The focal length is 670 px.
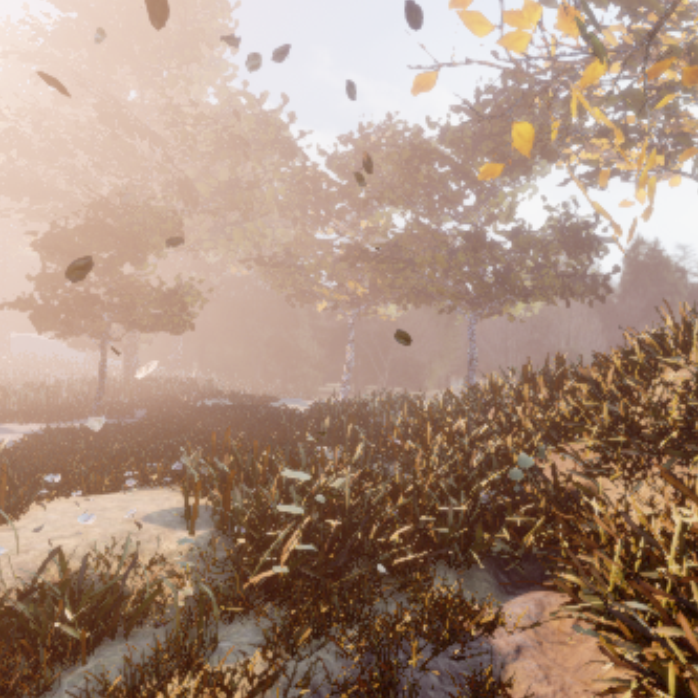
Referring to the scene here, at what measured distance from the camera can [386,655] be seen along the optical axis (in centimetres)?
820

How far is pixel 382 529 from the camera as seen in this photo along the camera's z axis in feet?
37.4

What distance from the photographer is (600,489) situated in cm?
1039

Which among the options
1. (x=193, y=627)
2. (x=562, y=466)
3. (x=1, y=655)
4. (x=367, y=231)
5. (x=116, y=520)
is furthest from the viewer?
(x=367, y=231)

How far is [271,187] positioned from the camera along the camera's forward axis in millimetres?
45263

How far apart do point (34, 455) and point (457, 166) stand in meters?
27.0

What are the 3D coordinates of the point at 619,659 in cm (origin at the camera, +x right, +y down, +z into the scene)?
(261, 294, 626)

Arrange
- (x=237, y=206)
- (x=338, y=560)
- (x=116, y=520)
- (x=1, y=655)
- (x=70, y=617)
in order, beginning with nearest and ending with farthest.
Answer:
(x=1, y=655) < (x=70, y=617) < (x=338, y=560) < (x=116, y=520) < (x=237, y=206)

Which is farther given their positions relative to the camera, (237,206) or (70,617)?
(237,206)

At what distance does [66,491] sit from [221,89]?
3989cm

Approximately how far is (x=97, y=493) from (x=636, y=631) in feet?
35.8

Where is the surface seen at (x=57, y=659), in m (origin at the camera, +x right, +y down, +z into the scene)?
(-3.26, 3.54, 8.52)

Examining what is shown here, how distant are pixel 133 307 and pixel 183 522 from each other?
56.9 feet

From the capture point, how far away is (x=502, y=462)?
13.5 metres

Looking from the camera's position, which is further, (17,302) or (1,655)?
(17,302)

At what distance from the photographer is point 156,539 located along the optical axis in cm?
1119

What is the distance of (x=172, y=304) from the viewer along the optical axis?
28404mm

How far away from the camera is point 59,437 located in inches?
778

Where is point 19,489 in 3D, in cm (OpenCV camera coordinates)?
(-580, 249, 1329)

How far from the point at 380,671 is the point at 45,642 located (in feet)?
12.6

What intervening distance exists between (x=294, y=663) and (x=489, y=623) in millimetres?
2543

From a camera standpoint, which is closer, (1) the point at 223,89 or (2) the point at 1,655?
(2) the point at 1,655

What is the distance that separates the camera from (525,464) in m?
11.4
